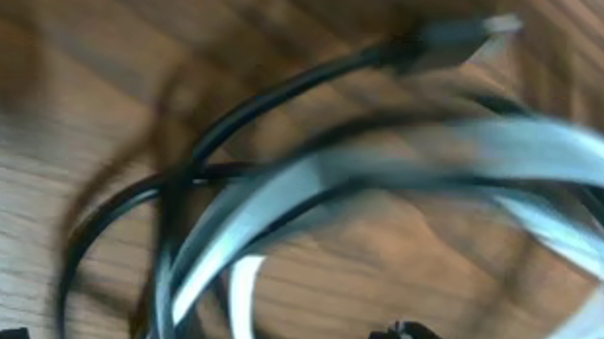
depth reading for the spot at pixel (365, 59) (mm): 157
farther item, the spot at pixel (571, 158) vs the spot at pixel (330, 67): spot at pixel (571, 158)
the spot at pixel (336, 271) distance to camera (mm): 178
